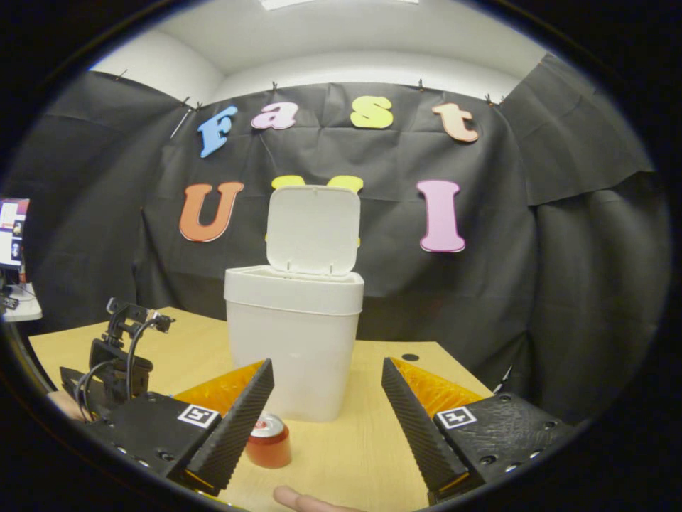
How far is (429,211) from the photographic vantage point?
75.1 centimetres

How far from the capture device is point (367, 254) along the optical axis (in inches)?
30.83

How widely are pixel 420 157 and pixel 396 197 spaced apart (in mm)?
237

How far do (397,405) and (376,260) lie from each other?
2.259ft

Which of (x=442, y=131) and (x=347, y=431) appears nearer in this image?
(x=347, y=431)

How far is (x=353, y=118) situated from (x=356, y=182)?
39.0 centimetres

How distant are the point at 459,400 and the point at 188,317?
37.92 inches

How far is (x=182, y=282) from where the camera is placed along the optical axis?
2.656 ft

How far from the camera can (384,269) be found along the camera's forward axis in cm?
76.9

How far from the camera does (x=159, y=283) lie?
82.2 cm

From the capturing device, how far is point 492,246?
2.342 ft

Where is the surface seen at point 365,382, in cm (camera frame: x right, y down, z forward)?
(6.3, 34.7, 47.3)

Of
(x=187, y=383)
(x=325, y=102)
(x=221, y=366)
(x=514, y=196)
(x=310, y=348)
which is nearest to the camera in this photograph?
(x=310, y=348)

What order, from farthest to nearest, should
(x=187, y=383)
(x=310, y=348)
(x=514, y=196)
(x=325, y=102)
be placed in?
(x=325, y=102)
(x=514, y=196)
(x=187, y=383)
(x=310, y=348)

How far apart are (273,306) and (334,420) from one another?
279mm

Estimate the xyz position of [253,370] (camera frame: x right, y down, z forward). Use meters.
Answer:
(-0.054, 0.081, 0.117)

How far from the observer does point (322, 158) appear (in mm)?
838

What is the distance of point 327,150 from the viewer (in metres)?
0.842

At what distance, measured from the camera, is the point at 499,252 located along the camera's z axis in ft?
2.322

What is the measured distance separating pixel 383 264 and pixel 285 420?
615mm

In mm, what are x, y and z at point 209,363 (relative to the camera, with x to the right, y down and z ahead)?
(-326, 301, 433)

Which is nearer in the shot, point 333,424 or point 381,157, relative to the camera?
point 333,424

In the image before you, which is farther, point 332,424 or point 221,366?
point 221,366
